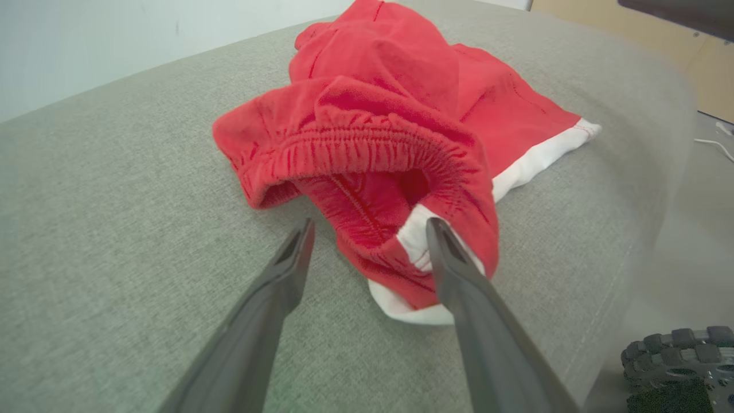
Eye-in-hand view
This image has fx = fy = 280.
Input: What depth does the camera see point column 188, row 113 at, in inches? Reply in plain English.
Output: Looking through the camera, point column 188, row 113 is about 8.2 in away.
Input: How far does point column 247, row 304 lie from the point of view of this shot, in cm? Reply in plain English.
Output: Measured from the camera, point column 247, row 304 is 7.1 cm away.
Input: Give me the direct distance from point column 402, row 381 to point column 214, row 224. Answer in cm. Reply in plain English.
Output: The 3D distance between point column 402, row 381 and point column 214, row 224 comes to 12.0 cm.
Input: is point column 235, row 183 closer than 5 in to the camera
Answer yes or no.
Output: No.
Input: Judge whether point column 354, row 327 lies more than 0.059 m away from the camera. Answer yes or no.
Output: Yes.
